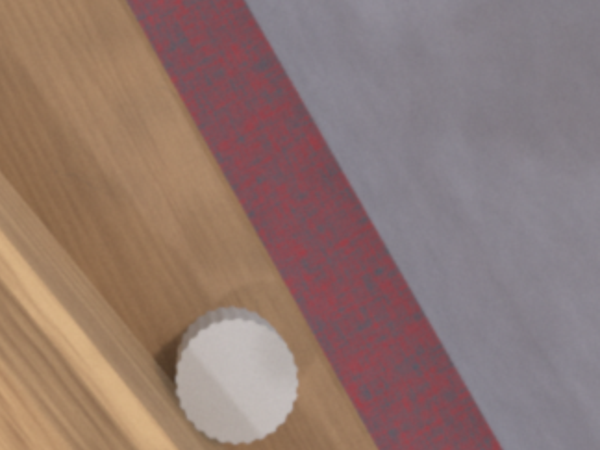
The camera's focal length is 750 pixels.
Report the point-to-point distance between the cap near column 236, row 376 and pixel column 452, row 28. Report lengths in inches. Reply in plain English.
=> Straight-line distance, the cap near column 236, row 376 to pixel column 452, row 28: 15 inches.
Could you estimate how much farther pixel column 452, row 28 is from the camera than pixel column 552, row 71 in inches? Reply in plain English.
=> The front-to-back separation from pixel column 552, row 71 back to pixel column 452, row 28 is 3 inches.
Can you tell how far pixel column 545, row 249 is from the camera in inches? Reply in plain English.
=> Pixel column 545, row 249 sits 24 inches from the camera.
